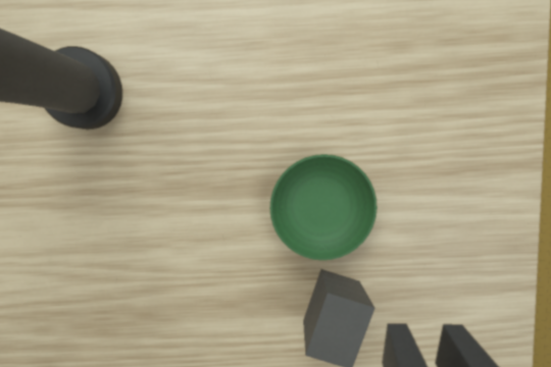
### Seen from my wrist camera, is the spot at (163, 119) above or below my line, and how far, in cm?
up 3.1

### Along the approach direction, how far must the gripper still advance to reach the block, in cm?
21.2

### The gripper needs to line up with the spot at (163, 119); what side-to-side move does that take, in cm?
left 18.7

